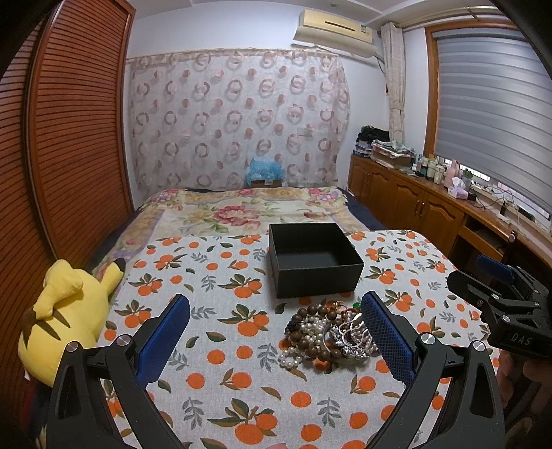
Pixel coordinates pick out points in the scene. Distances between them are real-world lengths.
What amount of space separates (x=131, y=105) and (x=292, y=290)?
7.713ft

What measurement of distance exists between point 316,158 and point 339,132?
390 mm

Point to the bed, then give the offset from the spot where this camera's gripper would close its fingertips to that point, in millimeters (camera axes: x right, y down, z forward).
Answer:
[241, 210], offset (-206, -180, 1130)

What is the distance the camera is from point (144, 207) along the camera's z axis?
1160 mm

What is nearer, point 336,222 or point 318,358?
point 318,358

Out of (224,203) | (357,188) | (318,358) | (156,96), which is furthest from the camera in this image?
(357,188)

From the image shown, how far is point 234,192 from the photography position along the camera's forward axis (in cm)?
145.5

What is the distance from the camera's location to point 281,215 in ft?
3.952

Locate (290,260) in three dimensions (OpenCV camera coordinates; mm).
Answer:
(26, 46, 378)

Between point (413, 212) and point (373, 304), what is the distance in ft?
5.414

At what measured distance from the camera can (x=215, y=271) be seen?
0.345 metres

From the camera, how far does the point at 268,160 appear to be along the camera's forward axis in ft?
6.882

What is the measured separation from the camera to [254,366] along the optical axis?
207 mm

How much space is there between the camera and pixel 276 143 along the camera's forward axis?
203.1 centimetres

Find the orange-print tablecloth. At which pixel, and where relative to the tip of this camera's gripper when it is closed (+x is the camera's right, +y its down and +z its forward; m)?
[214,373], offset (-0.069, 0.120, 0.064)

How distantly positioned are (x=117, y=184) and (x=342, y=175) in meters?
2.186

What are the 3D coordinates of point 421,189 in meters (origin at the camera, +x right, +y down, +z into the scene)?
(1.078, -0.339, 1.285)

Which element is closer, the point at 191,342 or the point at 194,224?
the point at 191,342

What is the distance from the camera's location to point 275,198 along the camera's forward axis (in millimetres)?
1420
